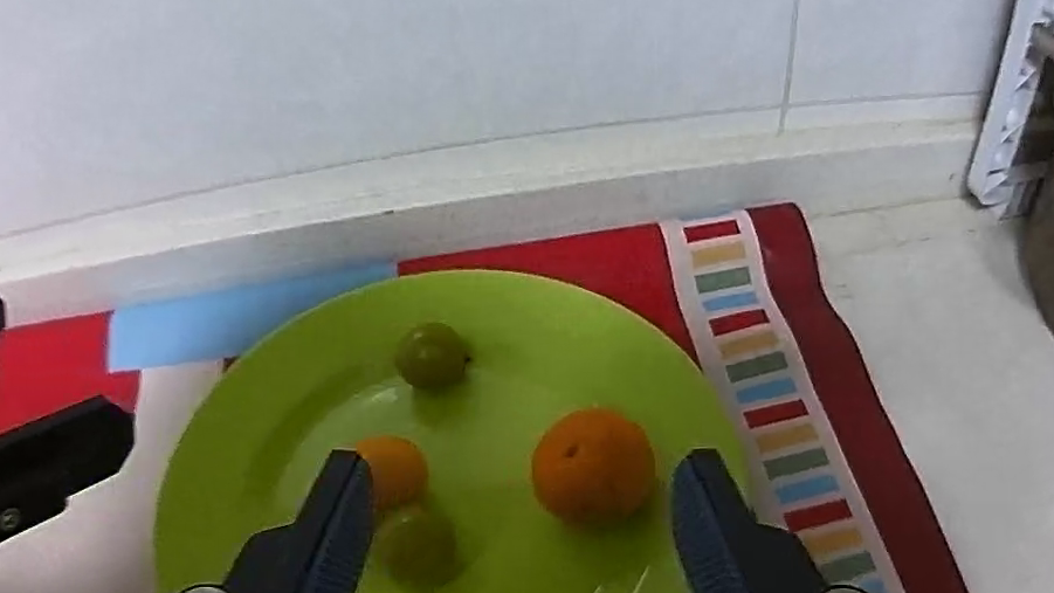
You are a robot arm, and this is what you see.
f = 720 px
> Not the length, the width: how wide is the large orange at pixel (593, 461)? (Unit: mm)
42 mm
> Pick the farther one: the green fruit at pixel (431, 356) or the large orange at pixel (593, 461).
the green fruit
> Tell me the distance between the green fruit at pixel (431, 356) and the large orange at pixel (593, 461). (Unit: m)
0.086 m
